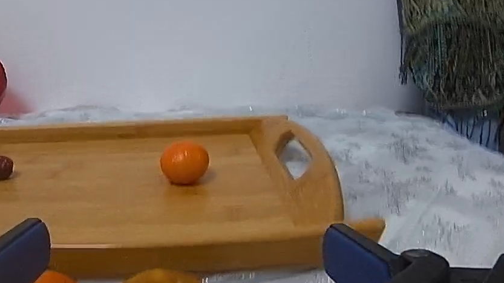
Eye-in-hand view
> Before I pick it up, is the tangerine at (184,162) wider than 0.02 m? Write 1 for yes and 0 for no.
1
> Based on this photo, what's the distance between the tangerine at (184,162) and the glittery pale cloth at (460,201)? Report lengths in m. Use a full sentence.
Going straight from the tangerine at (184,162) to the glittery pale cloth at (460,201) covers 0.223 m.
